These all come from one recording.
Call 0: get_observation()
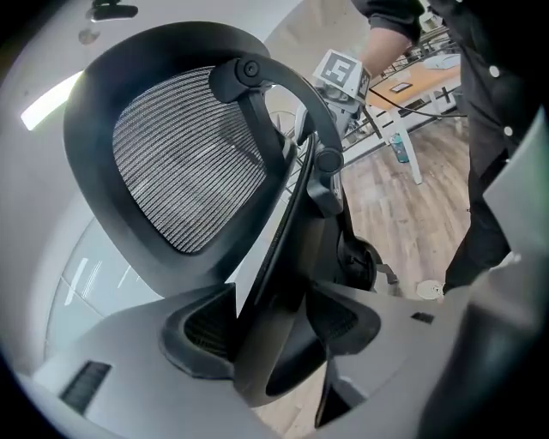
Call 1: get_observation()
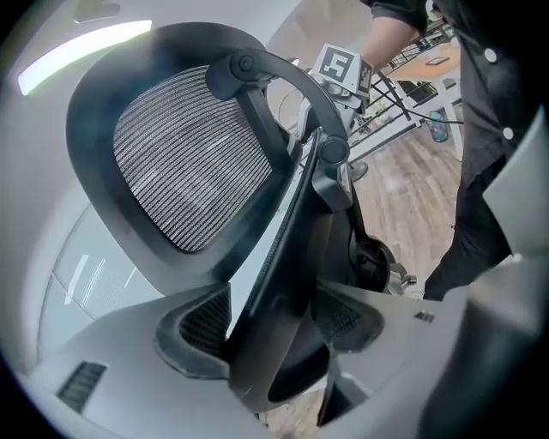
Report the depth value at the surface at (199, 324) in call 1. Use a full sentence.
The photo places the surface at (199, 324) in call 1 at a depth of 0.06 m.
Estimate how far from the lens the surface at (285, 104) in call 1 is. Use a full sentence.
The range from the camera to the surface at (285, 104) in call 1 is 1.25 m.
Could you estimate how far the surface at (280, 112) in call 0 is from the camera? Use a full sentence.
Relative to the camera, the surface at (280, 112) in call 0 sits at a depth of 1.37 m.
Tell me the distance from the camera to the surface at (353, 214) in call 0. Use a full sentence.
Measured from the camera, the surface at (353, 214) in call 0 is 1.13 m away.
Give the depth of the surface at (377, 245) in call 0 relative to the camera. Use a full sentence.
Along the camera's viewing axis, the surface at (377, 245) in call 0 is 0.80 m out.
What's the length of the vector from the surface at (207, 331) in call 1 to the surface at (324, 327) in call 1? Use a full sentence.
The surface at (207, 331) in call 1 and the surface at (324, 327) in call 1 sit about 0.09 m from each other.
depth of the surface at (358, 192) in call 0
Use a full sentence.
Along the camera's viewing axis, the surface at (358, 192) in call 0 is 1.22 m out.
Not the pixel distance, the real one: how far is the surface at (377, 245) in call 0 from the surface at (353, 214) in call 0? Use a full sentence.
The distance separating the surface at (377, 245) in call 0 and the surface at (353, 214) in call 0 is roughly 0.40 m.
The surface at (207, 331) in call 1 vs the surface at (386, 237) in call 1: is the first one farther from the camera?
No.
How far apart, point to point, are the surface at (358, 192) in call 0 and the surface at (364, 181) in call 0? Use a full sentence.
The real-world distance between the surface at (358, 192) in call 0 and the surface at (364, 181) in call 0 is approximately 0.17 m.
